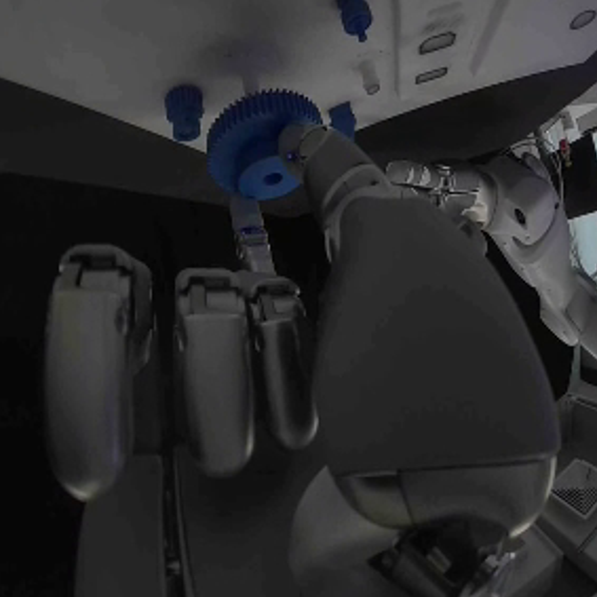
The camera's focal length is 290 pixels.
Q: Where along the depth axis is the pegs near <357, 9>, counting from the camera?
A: Around 9.4 centimeters.
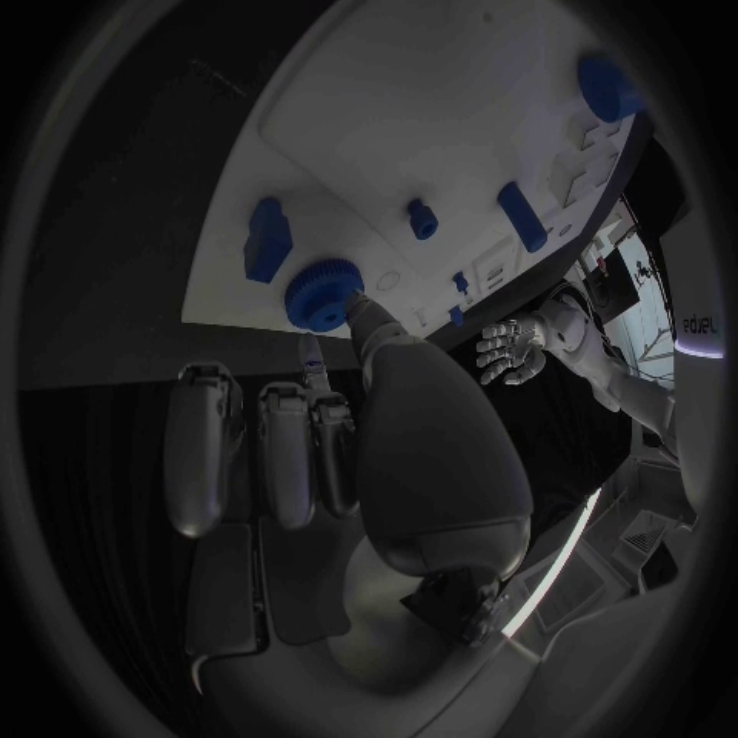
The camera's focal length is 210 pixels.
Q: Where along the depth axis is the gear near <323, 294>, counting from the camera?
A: Around 13.4 centimeters.
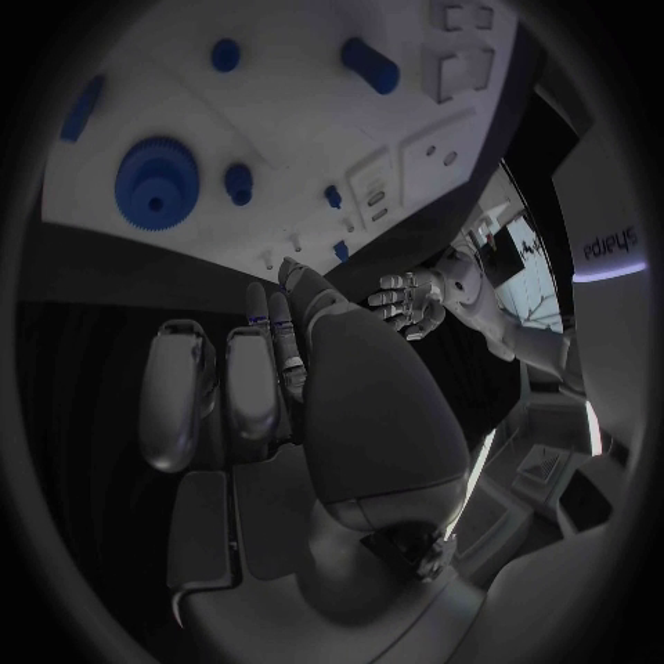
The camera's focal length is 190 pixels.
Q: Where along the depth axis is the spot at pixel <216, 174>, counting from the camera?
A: Around 10.7 centimeters.
